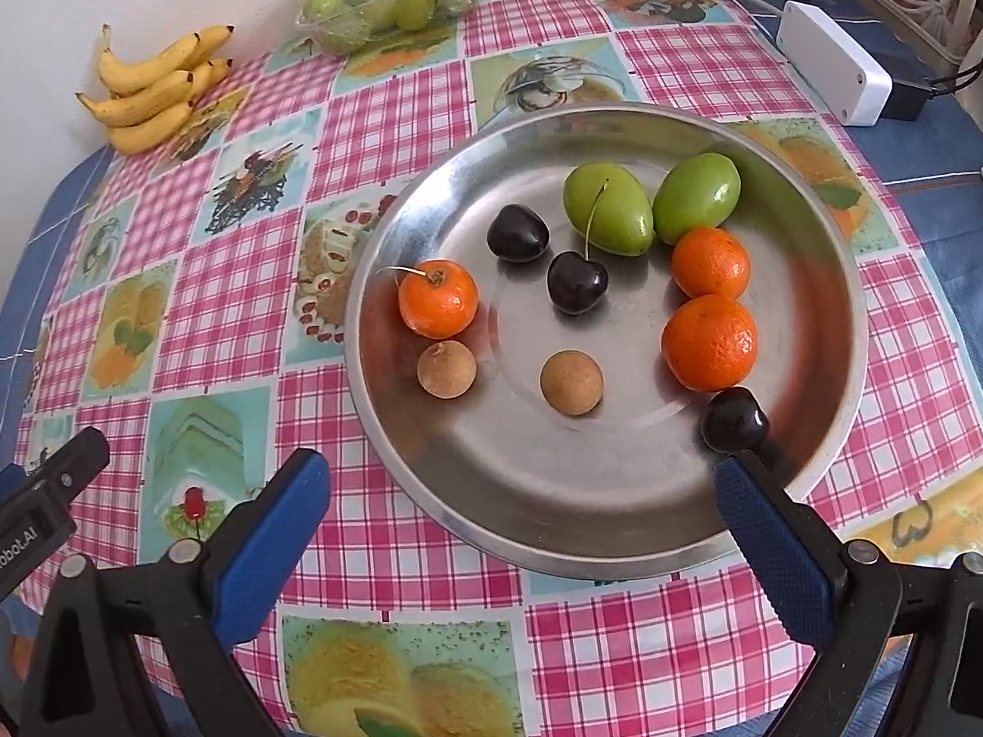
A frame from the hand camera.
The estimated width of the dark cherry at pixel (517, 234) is 30mm.
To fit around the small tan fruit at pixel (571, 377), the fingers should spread 26mm.
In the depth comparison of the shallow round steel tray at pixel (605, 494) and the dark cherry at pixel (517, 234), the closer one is the shallow round steel tray.
